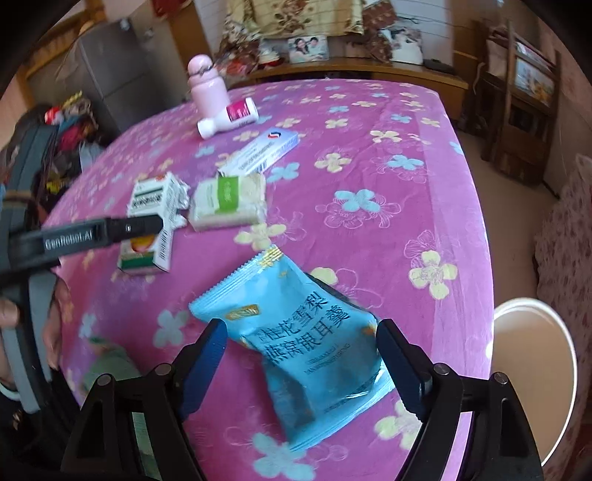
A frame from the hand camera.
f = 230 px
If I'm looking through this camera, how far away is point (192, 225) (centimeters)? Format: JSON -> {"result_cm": 20.5}
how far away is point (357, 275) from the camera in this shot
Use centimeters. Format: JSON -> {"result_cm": 15.9}
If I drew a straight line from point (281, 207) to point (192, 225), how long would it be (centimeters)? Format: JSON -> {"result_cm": 9.0}
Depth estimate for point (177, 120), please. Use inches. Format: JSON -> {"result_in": 21.4}
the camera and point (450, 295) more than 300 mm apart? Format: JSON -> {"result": false}
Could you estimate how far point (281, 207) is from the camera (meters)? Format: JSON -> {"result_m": 0.211}
